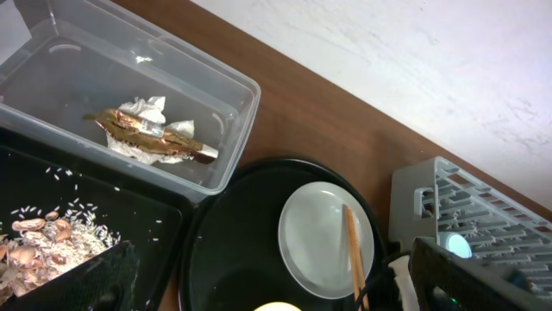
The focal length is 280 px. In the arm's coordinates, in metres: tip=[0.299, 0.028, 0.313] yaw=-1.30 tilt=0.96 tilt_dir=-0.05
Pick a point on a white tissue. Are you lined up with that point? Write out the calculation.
White tissue: at (147, 109)
Where the gripper would land if it went straight down: (171, 277)
Offset right in the picture ≈ -0.072 m
Offset up in the picture ≈ 0.209 m
Picture right, in the arm's axes = (cos(yaw), sin(yaw)) = (cos(-1.30), sin(-1.30)) = (0.267, -0.964)
Picture up, in the arm's axes = (-sin(yaw), cos(yaw)) = (0.964, 0.267)
Move = offset right · picture right + offset up · picture up = -0.072 · (0.267, -0.964) + 0.209 · (0.964, 0.267) = (0.182, 0.125) m
Goal = tip + move = (0.299, 0.028) + (0.182, 0.125) = (0.481, 0.153) m
Distance to move = √(0.182² + 0.125²) = 0.221 m
Lined up (within 0.02 m)? 0.221 ≥ 0.02, so no
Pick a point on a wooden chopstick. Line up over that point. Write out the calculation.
Wooden chopstick: at (359, 282)
Where the gripper would land if it went straight down: (171, 277)
Offset right in the picture ≈ 0.288 m
Offset up in the picture ≈ -0.001 m
Picture right, in the arm's axes = (cos(yaw), sin(yaw)) = (cos(-1.30), sin(-1.30)) = (0.267, -0.964)
Picture up, in the arm's axes = (-sin(yaw), cos(yaw)) = (0.964, 0.267)
Move = offset right · picture right + offset up · picture up = 0.288 · (0.267, -0.964) + (-0.001) · (0.964, 0.267) = (0.076, -0.278) m
Goal = tip + move = (0.299, 0.028) + (0.076, -0.278) = (0.375, -0.250) m
Distance to move = √(0.076² + (-0.278)²) = 0.288 m
Lined up before the move (within 0.02 m)? 0.288 ≥ 0.02, so no
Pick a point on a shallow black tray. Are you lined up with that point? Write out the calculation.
Shallow black tray: at (236, 277)
Where the gripper would land if it went straight down: (171, 277)
Offset right in the picture ≈ 0.090 m
Offset up in the picture ≈ 0.003 m
Picture right, in the arm's axes = (cos(yaw), sin(yaw)) = (cos(-1.30), sin(-1.30)) = (0.267, -0.964)
Picture up, in the arm's axes = (-sin(yaw), cos(yaw)) = (0.964, 0.267)
Move = offset right · picture right + offset up · picture up = 0.090 · (0.267, -0.964) + 0.003 · (0.964, 0.267) = (0.027, -0.086) m
Goal = tip + move = (0.299, 0.028) + (0.027, -0.086) = (0.326, -0.058) m
Distance to move = √(0.027² + (-0.086)²) = 0.090 m
Lined up (within 0.02 m)? 0.090 ≥ 0.02, so no
